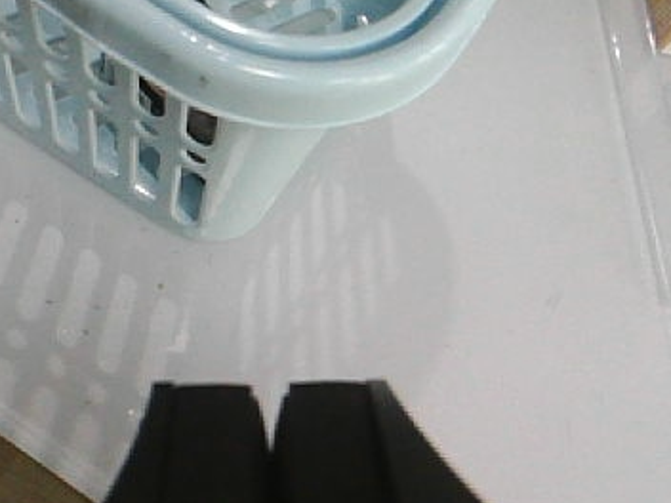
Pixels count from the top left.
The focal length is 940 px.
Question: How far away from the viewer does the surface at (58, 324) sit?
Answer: 0.379m

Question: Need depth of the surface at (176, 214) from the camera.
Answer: 0.377m

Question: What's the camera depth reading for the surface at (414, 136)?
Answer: 0.458m

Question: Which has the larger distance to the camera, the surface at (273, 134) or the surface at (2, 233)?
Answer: The surface at (2, 233)

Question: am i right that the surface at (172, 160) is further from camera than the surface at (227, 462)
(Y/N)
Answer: Y

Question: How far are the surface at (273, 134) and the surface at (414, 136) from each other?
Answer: 0.175m

